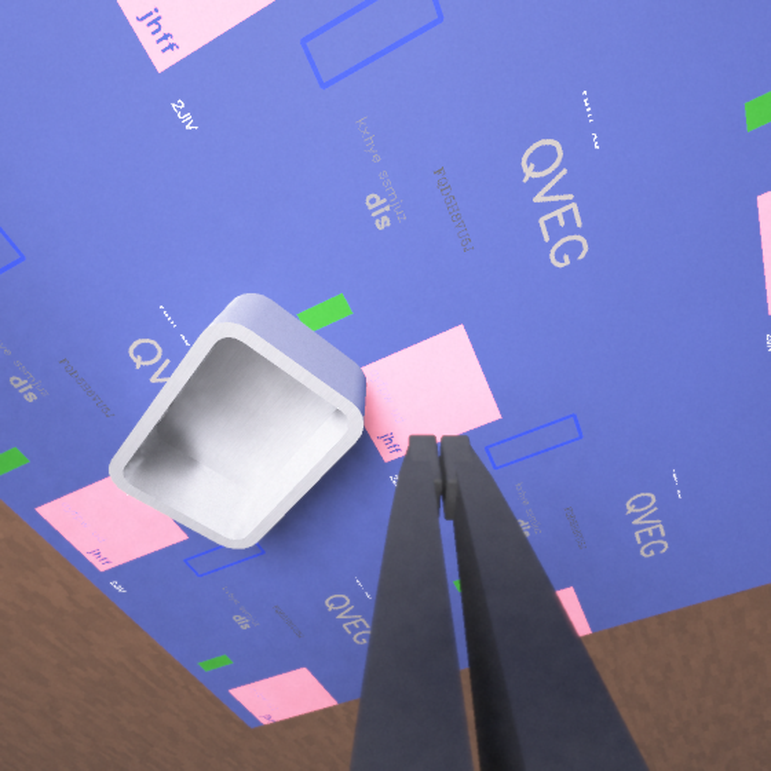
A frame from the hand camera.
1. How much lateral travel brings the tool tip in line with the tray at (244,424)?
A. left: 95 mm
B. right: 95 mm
A
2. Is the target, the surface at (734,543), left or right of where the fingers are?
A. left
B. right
B
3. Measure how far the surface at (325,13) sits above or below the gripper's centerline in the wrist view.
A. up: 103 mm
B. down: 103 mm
A
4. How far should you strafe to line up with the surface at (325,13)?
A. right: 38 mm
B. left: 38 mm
B
